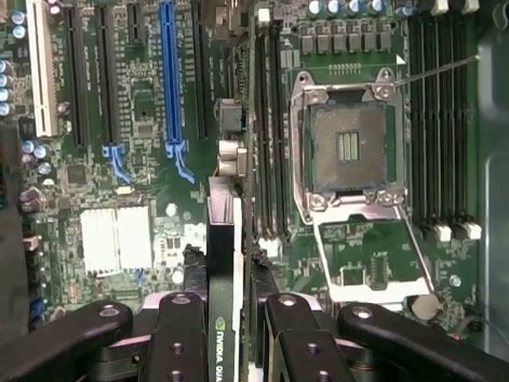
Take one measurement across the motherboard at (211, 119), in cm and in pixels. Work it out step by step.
Real span ≈ 30.6 cm
Endpoints: (18, 129), (474, 107)
Apparent span = √((474 − 18)² + (129 − 107)²) = 457 px
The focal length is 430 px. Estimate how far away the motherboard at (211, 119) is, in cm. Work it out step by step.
Distance = focal length × real span ÷ apparent span = 430 × 30.6 ÷ 457 = 28.8 cm
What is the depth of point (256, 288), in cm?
12.2
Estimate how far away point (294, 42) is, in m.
0.281
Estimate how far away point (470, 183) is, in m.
0.292
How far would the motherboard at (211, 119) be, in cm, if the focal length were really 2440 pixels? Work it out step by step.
Distance = focal length × real span ÷ apparent span = 2440 × 30.6 ÷ 457 = 163.4 cm
